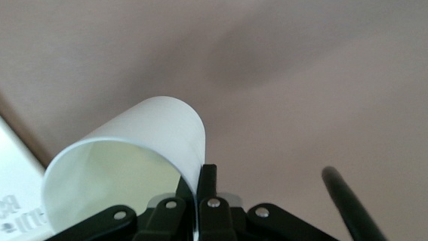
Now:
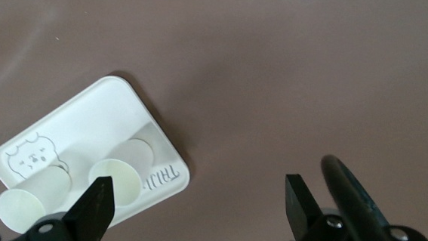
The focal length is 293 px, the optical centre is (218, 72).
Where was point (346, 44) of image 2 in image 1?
[297, 52]
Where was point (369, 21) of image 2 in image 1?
[332, 21]
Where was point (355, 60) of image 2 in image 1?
[308, 74]
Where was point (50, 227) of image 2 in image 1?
on the gripper
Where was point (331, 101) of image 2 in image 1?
[272, 128]
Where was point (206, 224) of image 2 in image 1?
out of view
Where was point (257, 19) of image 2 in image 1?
[169, 4]
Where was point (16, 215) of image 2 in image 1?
out of view
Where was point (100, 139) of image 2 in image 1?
out of view
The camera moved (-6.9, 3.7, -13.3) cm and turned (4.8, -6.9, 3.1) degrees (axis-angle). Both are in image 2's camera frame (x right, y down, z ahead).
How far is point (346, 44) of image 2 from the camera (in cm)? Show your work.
Match in image 1: (297, 52)
Lens distortion: small
Without the rotation = (297, 52) rotated by (-4.8, 6.9, -3.1) degrees = (335, 71)
Disparity in y = 71 - 44 = 27 px
Pixels from centre = 71 - 72 = -1 px
Depth = (focal length · move down - pixels from centre · move ahead) / disparity = (293 · 3.7 - (-1) · (-13.3)) / 27 = (1084.1 - 13.3) / 27 = 1070.8 / 27 = 39.7 cm
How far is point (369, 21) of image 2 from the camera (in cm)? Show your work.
Match in image 1: (332, 21)
Lens distortion: small
Without the rotation = (332, 21) rotated by (-4.8, 6.9, -3.1) degrees = (371, 37)
Disparity in y = 37 - 21 = 16 px
Pixels from centre = 37 - 72 = -35 px
Depth = (focal length · move down - pixels from centre · move ahead) / disparity = (293 · 3.7 - (-35) · (-13.3)) / 16 = (1084.1 - 465.5) / 16 = 618.6 / 16 = 38.7 cm
